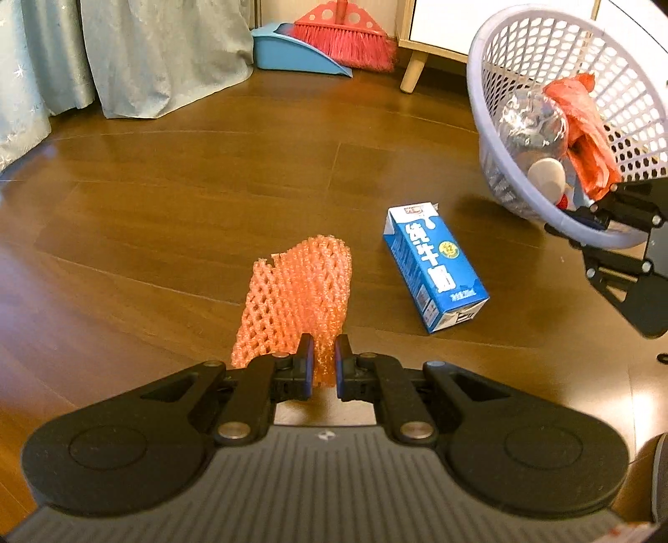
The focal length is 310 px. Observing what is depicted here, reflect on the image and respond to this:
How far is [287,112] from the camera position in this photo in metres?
0.49

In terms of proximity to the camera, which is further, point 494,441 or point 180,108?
point 180,108

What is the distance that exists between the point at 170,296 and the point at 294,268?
0.16m

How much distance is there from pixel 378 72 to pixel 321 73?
152mm

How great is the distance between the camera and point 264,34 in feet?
1.81

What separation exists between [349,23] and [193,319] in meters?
0.76

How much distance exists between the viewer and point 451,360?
0.802 ft

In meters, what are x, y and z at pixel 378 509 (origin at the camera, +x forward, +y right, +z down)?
(0.039, 0.008, 0.040)

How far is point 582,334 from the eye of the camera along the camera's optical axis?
0.854 feet

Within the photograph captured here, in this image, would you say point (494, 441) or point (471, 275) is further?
point (471, 275)

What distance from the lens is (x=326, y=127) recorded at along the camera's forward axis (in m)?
0.46

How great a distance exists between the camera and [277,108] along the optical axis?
50.1cm

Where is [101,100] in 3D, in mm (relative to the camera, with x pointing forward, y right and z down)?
(459, -494, -359)

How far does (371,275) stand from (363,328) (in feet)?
0.19

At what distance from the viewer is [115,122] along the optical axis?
0.49 metres

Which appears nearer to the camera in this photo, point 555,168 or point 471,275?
point 555,168

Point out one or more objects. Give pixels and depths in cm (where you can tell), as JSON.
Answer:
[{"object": "basket", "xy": [493, 50], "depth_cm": 20.5}, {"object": "carton", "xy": [434, 267], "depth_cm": 25.1}, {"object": "red broom", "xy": [342, 37], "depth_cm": 61.3}, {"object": "orange foam net", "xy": [296, 296]}, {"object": "wood floor", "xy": [166, 200], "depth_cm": 34.2}]

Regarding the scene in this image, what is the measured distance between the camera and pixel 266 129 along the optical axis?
0.45 m
